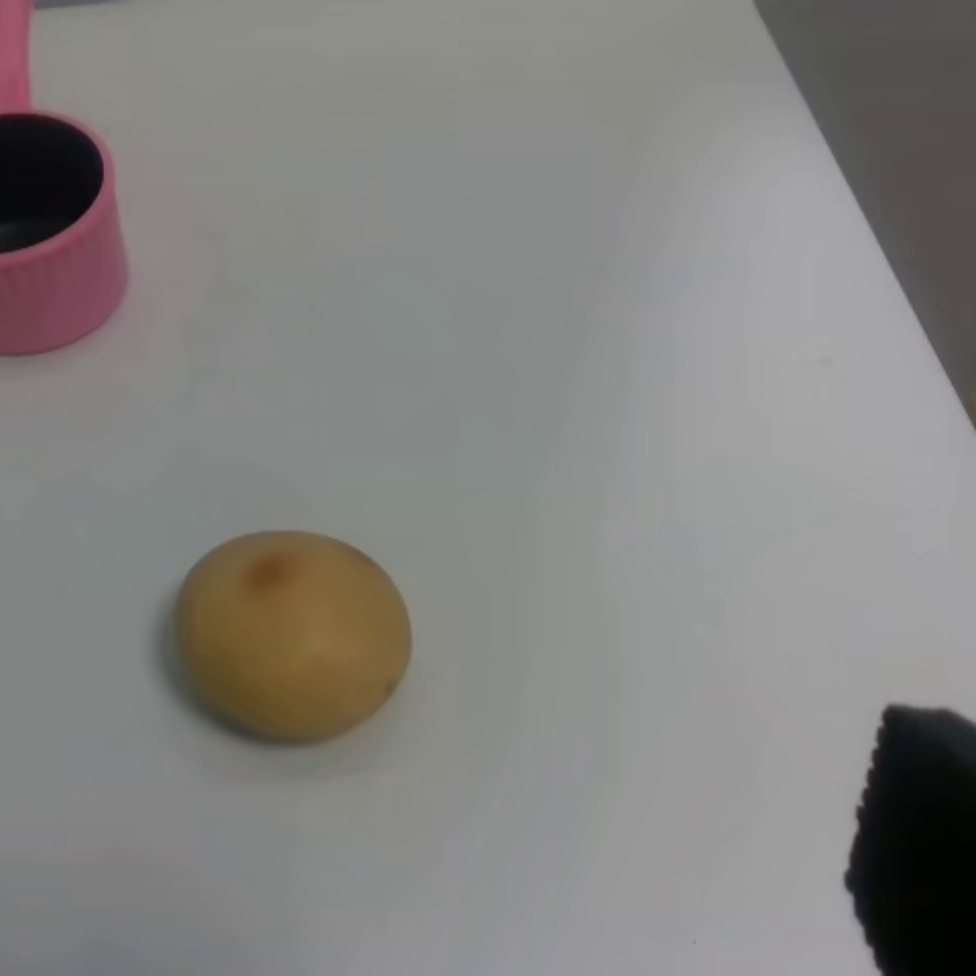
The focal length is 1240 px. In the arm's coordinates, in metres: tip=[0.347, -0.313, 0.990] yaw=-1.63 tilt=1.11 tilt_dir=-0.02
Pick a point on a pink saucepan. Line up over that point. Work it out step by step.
Pink saucepan: pixel (7, 232)
Spot straight below the gripper: below the image
Error right in the image ~ -0.141 m
Error up in the image ~ 0.370 m
Image right, in the arm's axes = (cos(yaw), sin(yaw)) = (cos(-1.63), sin(-1.63)) = (-0.059, -0.998)
Image up, in the arm's axes = (-sin(yaw), cos(yaw)) = (0.998, -0.059)
Move = error right * image right + error up * image up = -0.141 * (-0.059, -0.998) + 0.370 * (0.998, -0.059) = (0.378, 0.119) m
New position = tip + move = (0.347, -0.313) + (0.378, 0.119) = (0.725, -0.194) m
Length of the move = sqrt(0.378**2 + 0.119**2) = 0.396 m
Lined up to begin with (within 0.02 m)? 0.396 >= 0.02, so no
